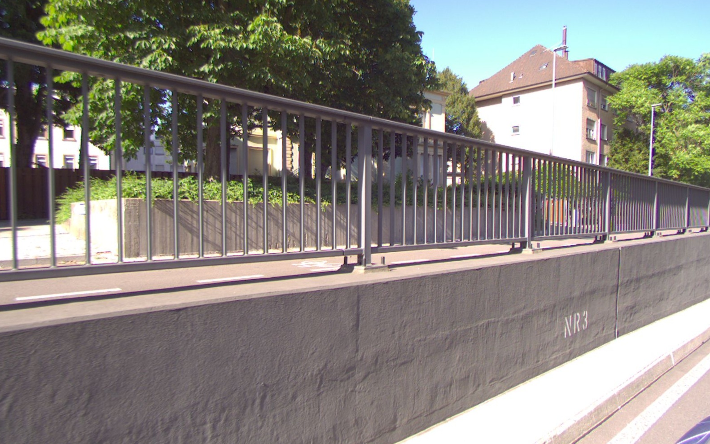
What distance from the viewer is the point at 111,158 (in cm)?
5193

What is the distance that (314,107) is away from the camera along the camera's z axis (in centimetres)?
268

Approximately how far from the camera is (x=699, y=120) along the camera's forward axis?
38591mm

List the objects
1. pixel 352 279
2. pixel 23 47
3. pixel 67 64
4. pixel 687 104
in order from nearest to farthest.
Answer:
1. pixel 23 47
2. pixel 67 64
3. pixel 352 279
4. pixel 687 104

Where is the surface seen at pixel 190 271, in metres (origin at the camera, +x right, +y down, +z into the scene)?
(-2.46, 0.72, 6.52)

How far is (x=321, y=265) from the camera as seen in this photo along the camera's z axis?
760 cm

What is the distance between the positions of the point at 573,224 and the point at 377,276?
8.78ft

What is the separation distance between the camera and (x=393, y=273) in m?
6.93

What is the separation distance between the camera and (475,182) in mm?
3963

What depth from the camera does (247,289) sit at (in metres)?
5.32

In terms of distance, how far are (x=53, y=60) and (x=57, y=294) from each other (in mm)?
3896

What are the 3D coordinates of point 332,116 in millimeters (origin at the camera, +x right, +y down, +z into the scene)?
(-150, -651, 2854)

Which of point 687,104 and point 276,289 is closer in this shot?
point 276,289

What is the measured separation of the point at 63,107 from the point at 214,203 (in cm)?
645

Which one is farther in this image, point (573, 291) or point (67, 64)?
point (573, 291)

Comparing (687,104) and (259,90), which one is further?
(687,104)

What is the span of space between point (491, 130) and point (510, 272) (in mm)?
47105

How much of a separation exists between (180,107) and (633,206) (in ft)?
23.3

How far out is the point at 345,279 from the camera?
6265 mm

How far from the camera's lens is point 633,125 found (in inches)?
1948

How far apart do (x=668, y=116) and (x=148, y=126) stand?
48.0 metres

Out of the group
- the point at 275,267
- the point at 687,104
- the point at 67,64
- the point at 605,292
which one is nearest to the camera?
the point at 67,64

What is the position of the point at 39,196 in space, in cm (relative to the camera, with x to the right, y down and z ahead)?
(-1178, -92, 1593)
